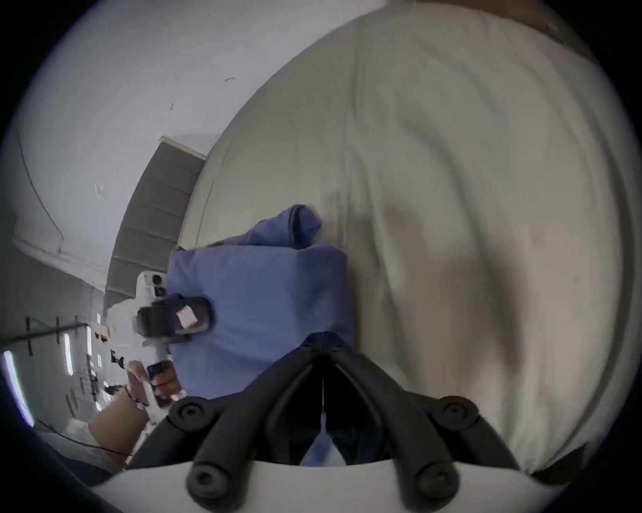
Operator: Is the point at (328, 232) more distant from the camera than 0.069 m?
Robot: yep
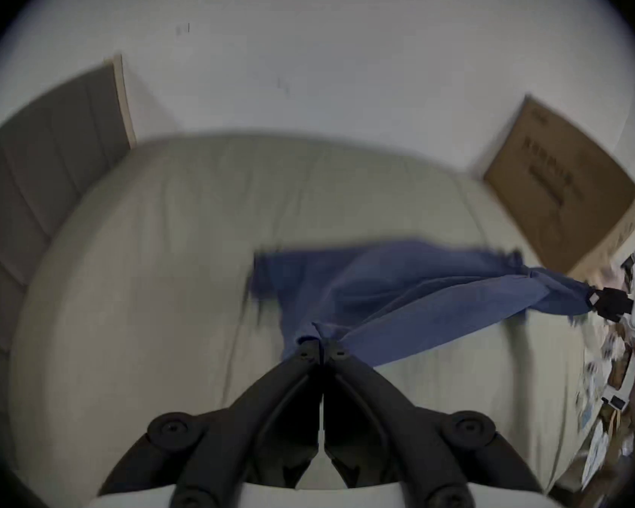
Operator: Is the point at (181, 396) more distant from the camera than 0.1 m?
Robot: yep
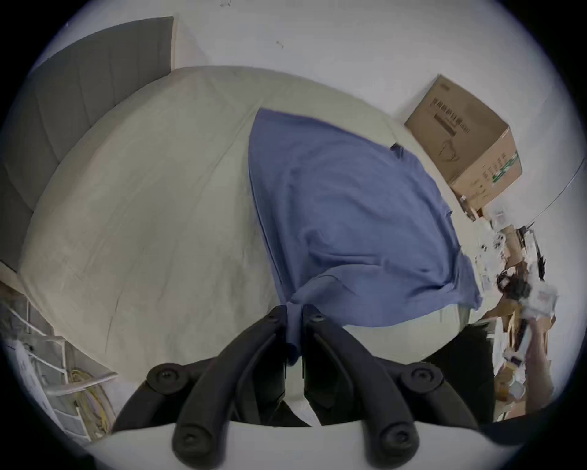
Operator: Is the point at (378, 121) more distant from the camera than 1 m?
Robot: nope
